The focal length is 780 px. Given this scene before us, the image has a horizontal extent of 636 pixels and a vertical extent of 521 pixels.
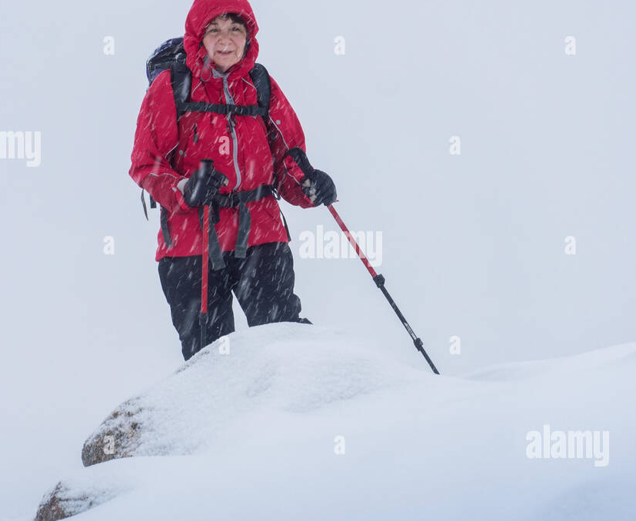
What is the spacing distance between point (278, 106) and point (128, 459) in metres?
2.47

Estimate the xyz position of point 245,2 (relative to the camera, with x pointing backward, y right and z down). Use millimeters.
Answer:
(-4660, -425, -1516)

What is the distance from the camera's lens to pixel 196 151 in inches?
183

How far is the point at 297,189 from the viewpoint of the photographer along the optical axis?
5.04 metres

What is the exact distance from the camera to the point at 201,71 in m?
4.64

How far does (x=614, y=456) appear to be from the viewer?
96.3 inches

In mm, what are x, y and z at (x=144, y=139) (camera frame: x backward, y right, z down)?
(-4552, -999, -696)

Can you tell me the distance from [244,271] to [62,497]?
1908 millimetres

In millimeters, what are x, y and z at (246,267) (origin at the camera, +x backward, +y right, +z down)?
(-4801, -438, 40)

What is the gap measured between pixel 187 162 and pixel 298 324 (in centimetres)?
117

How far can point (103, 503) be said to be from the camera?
3.06 metres

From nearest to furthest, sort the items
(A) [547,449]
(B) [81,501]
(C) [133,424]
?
(A) [547,449], (B) [81,501], (C) [133,424]

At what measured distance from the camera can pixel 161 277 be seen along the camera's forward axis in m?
4.83

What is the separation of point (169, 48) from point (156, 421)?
7.56 feet

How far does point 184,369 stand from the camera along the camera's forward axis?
14.3 feet

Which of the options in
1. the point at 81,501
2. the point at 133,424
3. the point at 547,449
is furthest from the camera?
the point at 133,424

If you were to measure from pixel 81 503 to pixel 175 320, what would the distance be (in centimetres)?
177

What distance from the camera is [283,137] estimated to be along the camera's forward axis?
4938 millimetres

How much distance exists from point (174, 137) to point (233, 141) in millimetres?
339

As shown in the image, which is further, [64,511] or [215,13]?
[215,13]

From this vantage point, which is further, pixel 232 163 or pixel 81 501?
pixel 232 163

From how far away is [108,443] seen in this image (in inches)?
165
